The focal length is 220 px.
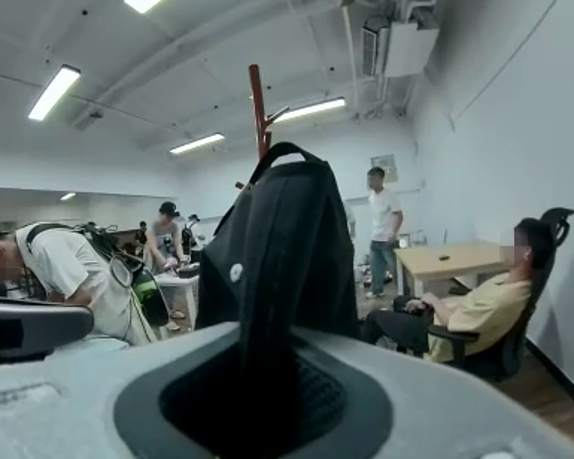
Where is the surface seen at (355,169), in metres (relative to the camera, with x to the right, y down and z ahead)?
(1.475, -1.260, 4.627)

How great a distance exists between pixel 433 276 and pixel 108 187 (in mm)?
5371

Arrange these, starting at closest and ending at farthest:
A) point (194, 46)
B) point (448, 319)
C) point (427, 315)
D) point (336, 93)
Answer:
point (448, 319) < point (427, 315) < point (194, 46) < point (336, 93)

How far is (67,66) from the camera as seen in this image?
118.0cm

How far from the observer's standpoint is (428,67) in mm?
2487

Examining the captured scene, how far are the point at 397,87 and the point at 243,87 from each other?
2764mm

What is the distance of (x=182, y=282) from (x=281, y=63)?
3.218 meters

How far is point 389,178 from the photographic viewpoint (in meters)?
4.481

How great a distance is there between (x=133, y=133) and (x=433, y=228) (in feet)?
21.036

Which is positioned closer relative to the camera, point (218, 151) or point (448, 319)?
point (448, 319)

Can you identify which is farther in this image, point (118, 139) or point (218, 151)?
point (218, 151)

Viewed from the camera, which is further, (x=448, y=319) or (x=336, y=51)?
(x=336, y=51)

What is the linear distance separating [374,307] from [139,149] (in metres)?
5.579

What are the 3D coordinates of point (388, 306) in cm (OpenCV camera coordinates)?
(134.1, 102.0, 285.0)

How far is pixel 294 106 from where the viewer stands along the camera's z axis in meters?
4.011

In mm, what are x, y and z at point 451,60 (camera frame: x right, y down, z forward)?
(1938, -1849, 1887)

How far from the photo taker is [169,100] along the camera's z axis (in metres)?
3.159

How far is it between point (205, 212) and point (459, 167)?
17.566 feet

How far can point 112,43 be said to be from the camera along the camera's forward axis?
172.3 cm

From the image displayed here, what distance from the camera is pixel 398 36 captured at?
67.82 inches

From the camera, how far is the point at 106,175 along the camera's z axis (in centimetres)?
370.9

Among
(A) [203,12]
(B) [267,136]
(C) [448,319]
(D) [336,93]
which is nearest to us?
(B) [267,136]

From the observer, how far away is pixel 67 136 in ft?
9.503
